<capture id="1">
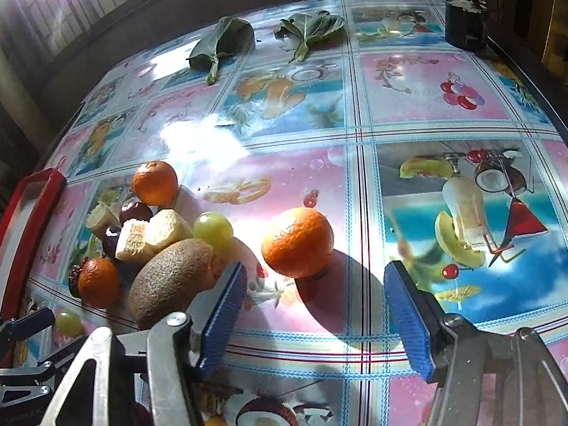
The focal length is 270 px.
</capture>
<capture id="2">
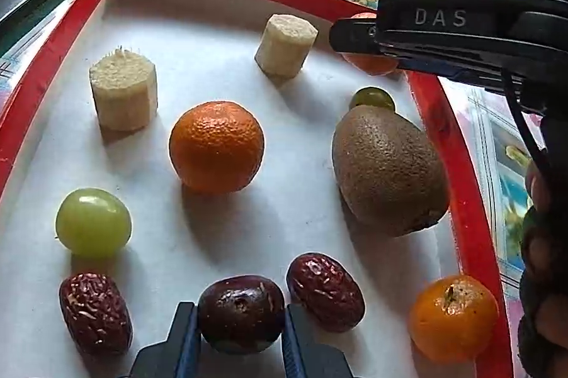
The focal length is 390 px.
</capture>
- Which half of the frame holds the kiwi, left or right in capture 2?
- right
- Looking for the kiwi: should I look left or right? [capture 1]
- left
